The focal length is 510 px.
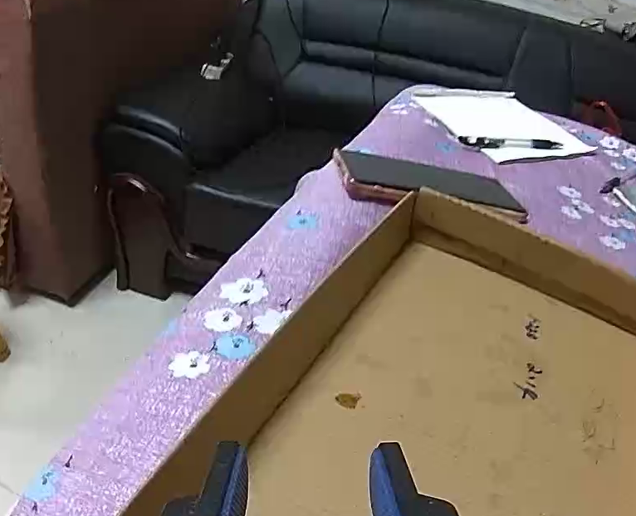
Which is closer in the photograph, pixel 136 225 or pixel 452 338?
pixel 452 338

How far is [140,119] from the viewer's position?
118.8 cm

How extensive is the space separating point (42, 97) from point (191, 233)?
0.507 meters

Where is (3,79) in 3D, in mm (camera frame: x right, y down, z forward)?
(-723, -443, 979)

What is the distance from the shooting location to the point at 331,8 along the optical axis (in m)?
1.421

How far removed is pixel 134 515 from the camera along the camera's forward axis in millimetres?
140

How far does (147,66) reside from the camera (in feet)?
4.277

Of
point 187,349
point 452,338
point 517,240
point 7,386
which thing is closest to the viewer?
point 187,349

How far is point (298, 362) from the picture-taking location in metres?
0.231

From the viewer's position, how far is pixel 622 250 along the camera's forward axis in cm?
38.9

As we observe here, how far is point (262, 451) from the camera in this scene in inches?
7.91

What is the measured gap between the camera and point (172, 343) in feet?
0.815

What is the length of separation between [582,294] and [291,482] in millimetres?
227

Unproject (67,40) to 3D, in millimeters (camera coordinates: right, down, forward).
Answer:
(-568, -523, 1006)

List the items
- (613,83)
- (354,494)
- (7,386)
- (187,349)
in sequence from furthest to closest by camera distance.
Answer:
(613,83), (7,386), (187,349), (354,494)

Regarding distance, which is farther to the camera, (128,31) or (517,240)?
(128,31)

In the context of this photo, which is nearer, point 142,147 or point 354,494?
point 354,494

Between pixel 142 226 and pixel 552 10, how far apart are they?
144.6cm

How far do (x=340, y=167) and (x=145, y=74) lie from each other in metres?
1.141

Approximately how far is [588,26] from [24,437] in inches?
78.86

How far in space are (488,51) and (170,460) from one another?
1.461 m

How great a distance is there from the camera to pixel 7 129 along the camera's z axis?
1.057 metres

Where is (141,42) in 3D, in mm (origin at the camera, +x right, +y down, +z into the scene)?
(-471, -600, 1248)
